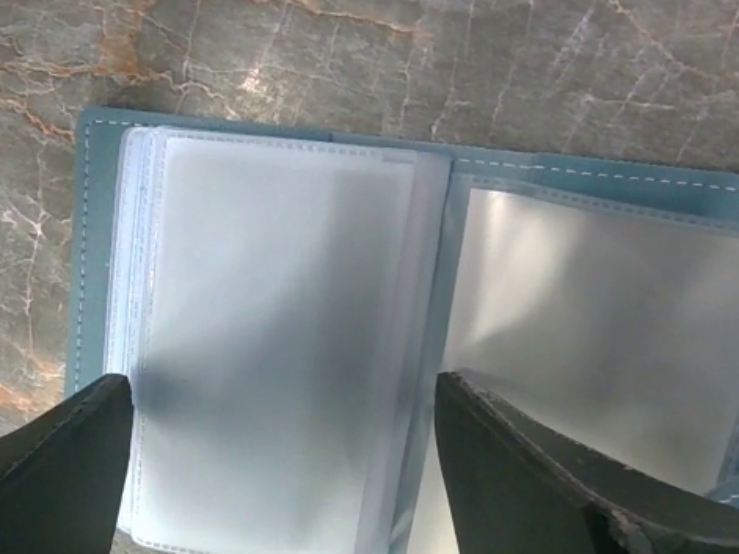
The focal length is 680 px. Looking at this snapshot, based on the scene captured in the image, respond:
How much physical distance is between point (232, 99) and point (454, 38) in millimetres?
50

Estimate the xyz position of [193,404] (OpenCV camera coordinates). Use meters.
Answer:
(-0.039, 0.028, 0.147)

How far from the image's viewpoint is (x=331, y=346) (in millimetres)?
143

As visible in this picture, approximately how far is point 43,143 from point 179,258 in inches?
1.94

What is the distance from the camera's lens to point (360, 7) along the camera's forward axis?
14.8cm

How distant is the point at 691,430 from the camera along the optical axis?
145 millimetres

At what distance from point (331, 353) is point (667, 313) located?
68 millimetres

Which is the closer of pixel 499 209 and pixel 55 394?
pixel 499 209

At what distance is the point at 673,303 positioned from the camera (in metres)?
0.143

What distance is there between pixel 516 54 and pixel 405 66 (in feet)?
0.075

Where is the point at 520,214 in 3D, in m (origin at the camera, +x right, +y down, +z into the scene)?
(0.030, -0.013, 0.143)

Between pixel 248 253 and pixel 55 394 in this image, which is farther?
pixel 55 394

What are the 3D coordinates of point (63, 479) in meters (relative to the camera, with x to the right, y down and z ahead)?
(-0.047, 0.031, 0.098)

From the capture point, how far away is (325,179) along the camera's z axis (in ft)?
0.454

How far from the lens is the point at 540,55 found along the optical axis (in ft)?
0.482

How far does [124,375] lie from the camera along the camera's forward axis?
0.136m

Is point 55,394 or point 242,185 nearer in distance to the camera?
point 242,185

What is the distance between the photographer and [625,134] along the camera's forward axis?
148 millimetres

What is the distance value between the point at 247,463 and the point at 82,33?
0.106 m

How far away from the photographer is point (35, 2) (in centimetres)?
15.3

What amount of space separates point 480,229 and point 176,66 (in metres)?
0.077
